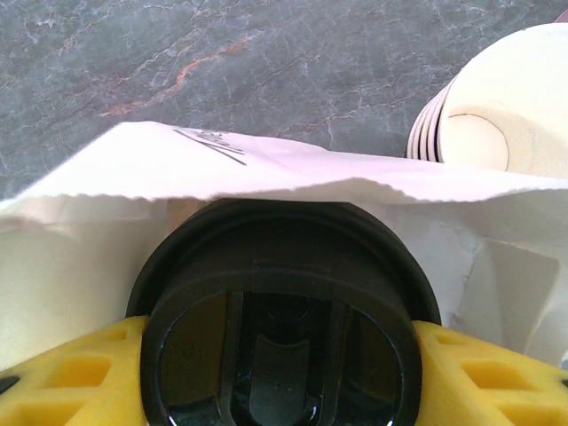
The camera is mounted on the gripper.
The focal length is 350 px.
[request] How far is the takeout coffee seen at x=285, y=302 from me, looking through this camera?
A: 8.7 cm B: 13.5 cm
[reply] A
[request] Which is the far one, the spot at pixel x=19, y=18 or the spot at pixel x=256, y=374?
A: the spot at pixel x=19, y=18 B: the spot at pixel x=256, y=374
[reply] A
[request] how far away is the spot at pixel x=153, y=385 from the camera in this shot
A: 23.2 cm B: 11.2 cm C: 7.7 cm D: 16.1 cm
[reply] C
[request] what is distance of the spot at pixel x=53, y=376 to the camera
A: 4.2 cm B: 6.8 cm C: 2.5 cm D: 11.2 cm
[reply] B
